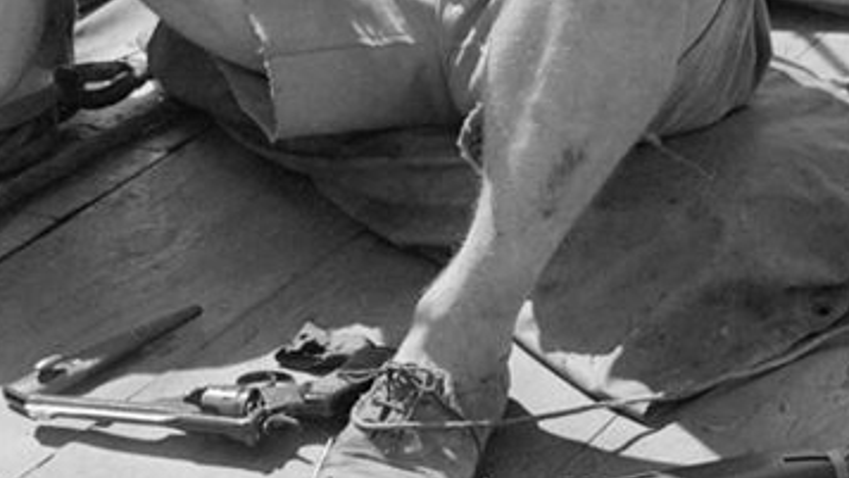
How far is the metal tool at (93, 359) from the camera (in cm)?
270.7
